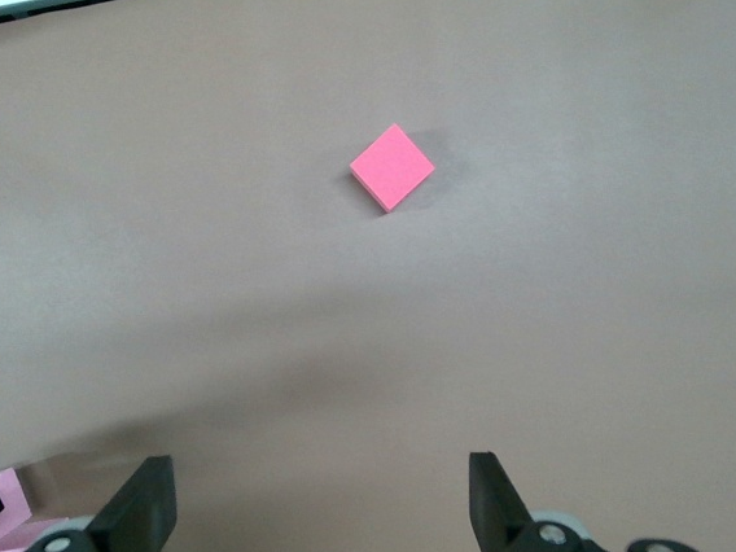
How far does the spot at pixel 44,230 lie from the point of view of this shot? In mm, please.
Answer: ~562 mm.
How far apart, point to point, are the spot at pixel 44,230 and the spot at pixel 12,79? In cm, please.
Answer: ~17.2 cm.
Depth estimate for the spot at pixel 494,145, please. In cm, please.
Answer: ~53.8 cm.
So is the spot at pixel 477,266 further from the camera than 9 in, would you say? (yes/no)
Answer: Yes.
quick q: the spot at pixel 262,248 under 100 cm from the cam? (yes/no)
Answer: Yes.
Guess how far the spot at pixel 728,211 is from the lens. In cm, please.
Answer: ~53.3 cm.
